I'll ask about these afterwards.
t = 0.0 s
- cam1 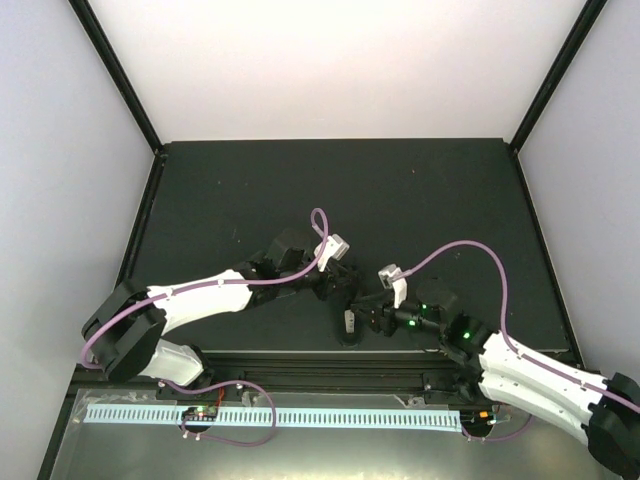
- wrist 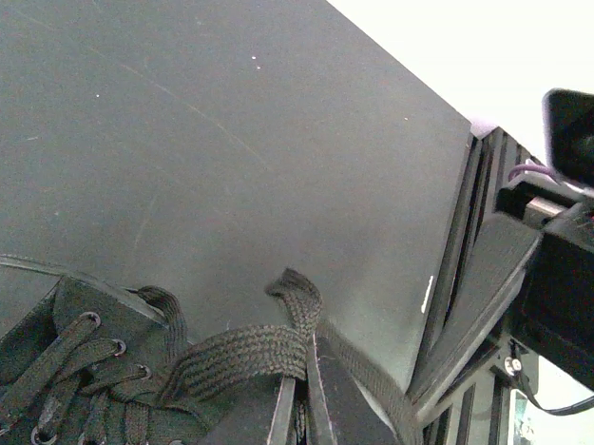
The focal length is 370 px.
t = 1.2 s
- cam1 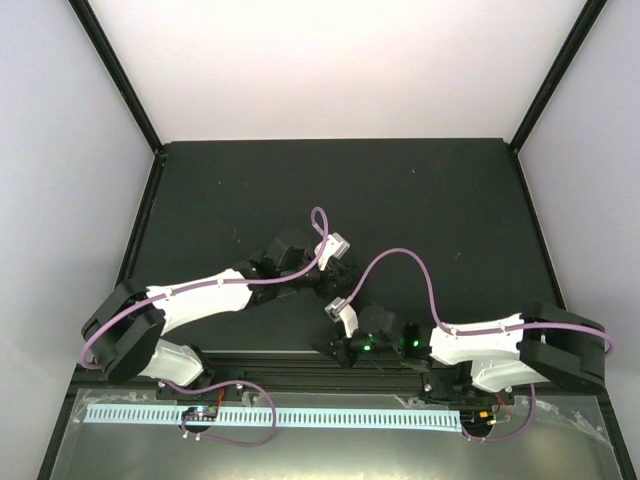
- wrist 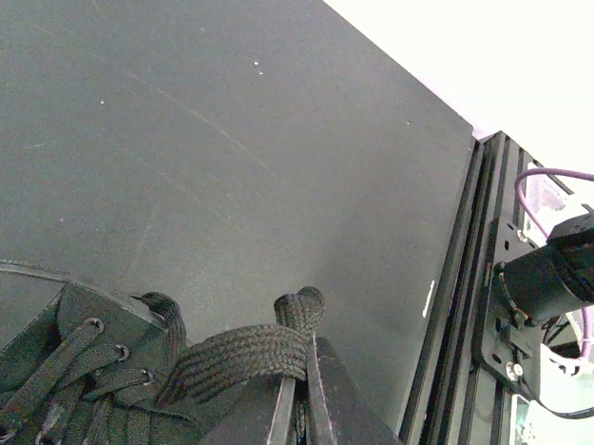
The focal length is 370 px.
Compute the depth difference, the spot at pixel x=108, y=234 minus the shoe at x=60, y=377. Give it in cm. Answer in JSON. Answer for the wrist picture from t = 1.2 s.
{"answer_cm": 8.4}
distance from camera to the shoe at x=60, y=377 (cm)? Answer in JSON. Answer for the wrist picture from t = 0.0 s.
{"answer_cm": 14.5}
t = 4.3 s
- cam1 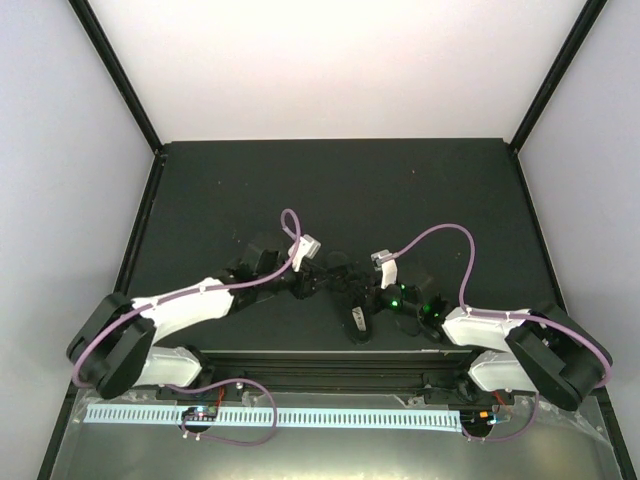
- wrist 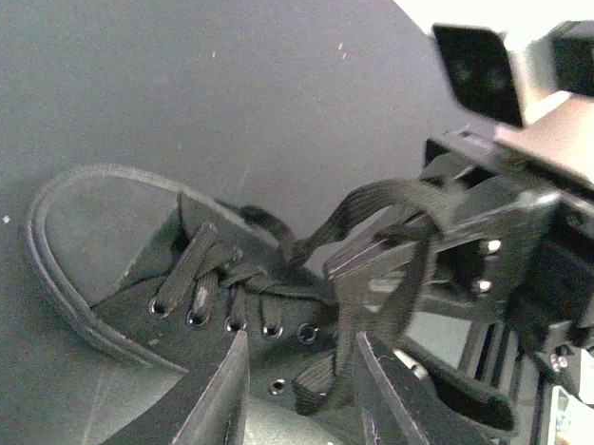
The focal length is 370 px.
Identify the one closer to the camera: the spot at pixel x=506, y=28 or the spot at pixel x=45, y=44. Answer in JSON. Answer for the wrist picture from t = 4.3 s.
{"answer": "spot at pixel x=506, y=28"}
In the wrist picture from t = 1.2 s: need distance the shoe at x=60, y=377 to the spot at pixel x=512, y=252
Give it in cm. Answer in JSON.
{"answer_cm": 42.4}
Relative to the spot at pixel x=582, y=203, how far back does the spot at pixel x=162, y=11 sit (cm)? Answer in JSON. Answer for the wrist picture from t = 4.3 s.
{"answer_cm": 15.7}
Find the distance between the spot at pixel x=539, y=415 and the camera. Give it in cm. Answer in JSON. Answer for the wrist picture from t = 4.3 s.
{"answer_cm": 30.1}
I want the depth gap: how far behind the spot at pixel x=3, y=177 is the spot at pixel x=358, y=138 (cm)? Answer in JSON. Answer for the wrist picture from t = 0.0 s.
{"answer_cm": 18.1}
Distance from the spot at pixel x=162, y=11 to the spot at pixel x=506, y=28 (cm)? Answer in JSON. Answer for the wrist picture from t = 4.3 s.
{"answer_cm": 26.4}
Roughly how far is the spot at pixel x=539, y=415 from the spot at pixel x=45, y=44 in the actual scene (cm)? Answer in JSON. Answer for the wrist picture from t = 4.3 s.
{"answer_cm": 44.9}
